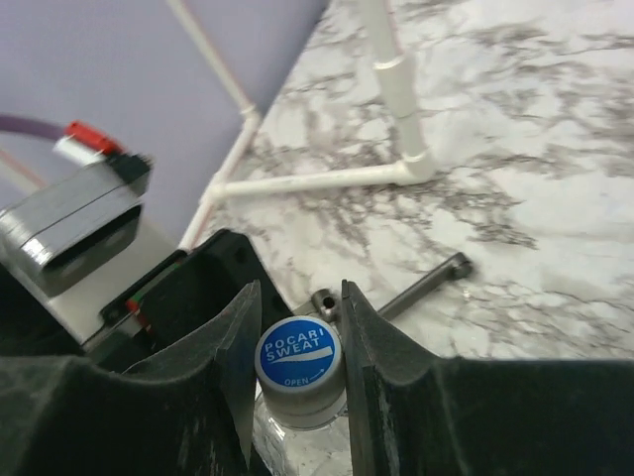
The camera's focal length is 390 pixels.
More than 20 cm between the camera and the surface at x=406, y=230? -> yes
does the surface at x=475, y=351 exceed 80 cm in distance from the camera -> no
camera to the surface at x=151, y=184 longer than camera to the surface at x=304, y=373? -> yes
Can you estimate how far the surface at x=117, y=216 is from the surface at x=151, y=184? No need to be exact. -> 62 cm
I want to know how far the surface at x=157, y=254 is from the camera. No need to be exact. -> 19 cm
